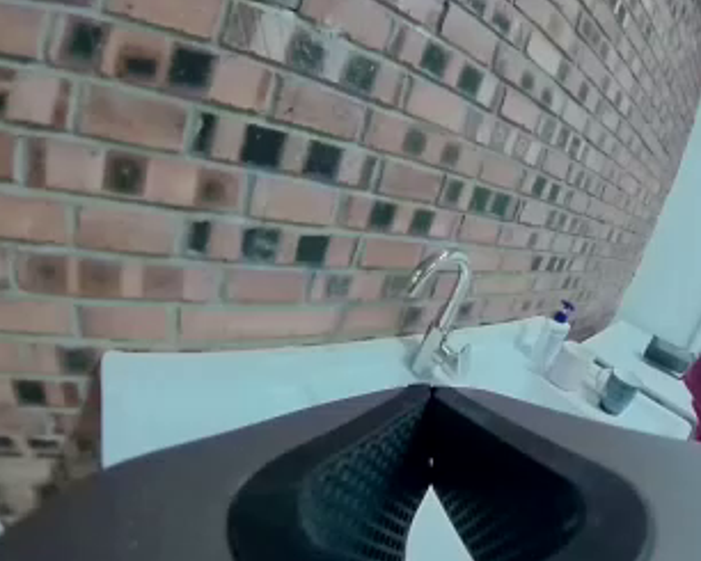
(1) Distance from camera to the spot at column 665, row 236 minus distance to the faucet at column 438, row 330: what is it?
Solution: 58.4 cm
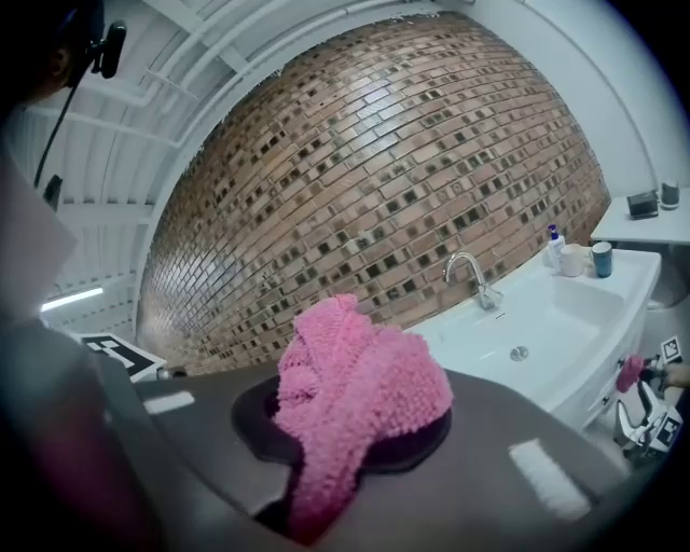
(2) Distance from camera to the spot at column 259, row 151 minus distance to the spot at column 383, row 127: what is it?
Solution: 12.7 cm
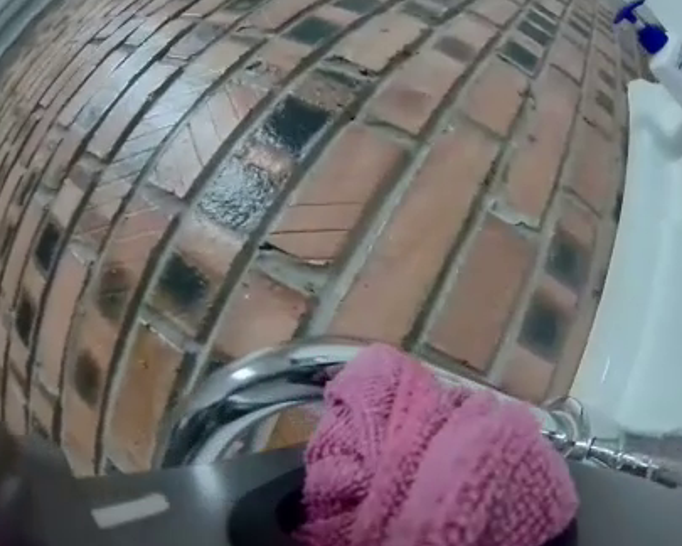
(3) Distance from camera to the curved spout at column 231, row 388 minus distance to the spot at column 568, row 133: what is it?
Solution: -9.4 cm
